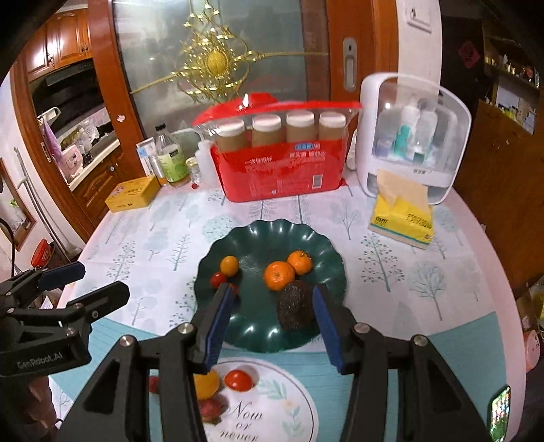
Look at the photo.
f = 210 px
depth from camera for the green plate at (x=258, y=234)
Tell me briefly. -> 392 mm or so.
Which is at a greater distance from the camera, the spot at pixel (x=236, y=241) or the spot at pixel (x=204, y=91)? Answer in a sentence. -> The spot at pixel (x=204, y=91) is farther.
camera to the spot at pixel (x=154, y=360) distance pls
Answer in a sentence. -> I'd say 62 mm.
